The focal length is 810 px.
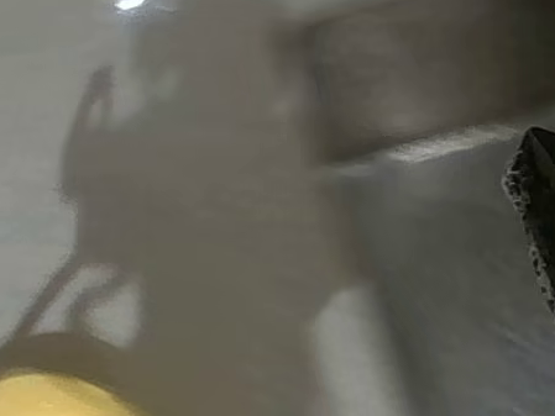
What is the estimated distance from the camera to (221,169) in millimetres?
382

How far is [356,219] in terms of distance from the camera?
37.6 centimetres

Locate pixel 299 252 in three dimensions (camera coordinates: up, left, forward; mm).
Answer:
(-20, -9, 368)

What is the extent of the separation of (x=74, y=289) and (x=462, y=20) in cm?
23.6

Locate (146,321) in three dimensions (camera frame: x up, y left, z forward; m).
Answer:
(-0.051, 0.059, 0.357)

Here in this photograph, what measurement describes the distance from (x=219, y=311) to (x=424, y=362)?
0.290ft

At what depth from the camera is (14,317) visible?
35.8 centimetres

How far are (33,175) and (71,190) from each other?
0.069 feet

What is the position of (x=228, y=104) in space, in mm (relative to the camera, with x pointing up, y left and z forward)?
(51, 25, 396)

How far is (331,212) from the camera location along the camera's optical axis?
37.5 centimetres

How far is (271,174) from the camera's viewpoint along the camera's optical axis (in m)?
0.381

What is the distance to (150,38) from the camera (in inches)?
16.11

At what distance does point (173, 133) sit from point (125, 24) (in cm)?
7.0

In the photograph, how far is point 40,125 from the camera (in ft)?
1.287

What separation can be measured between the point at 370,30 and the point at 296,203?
103 mm

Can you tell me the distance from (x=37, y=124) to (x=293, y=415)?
187 mm

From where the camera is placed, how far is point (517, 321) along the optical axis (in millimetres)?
446

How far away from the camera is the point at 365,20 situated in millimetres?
415
